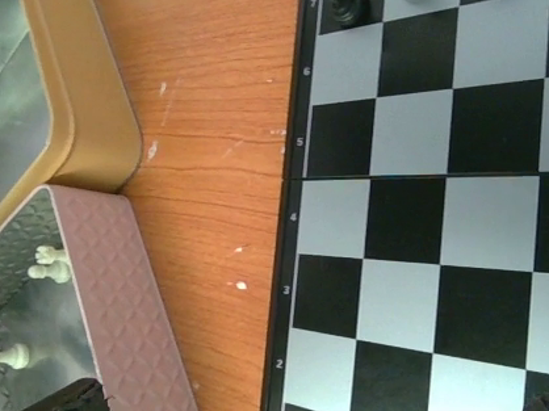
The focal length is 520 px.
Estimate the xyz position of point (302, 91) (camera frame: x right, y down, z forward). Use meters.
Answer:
(0.013, -0.051, 0.232)

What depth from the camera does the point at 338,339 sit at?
0.660 feet

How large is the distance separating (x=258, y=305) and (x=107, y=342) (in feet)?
0.24

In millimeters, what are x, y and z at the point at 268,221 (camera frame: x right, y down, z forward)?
(-3, 8, 254)

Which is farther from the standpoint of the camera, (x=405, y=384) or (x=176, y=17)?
(x=176, y=17)

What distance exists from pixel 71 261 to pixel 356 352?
152 millimetres

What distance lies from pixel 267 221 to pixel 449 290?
104mm

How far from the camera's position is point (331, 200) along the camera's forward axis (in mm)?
213

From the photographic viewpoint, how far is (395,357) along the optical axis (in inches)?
7.27

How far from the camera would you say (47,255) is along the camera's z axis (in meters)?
0.32

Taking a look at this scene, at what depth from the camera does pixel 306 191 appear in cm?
22.2

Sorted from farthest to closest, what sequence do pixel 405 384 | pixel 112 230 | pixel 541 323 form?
pixel 112 230 → pixel 405 384 → pixel 541 323

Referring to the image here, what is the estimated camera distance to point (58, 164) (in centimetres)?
28.9

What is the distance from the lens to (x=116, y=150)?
30.9 centimetres

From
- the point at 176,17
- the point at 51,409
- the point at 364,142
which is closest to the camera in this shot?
the point at 51,409

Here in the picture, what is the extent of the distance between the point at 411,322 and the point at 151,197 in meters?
0.18

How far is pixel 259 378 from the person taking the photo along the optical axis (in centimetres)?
24.3

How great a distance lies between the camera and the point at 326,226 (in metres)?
0.21

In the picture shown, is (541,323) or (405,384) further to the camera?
(405,384)

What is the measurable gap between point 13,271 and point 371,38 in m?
0.28

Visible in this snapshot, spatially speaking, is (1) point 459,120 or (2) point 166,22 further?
(2) point 166,22

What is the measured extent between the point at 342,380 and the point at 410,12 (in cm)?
14.7

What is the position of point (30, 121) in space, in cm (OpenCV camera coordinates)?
(-18.7, -6.4, 41.2)
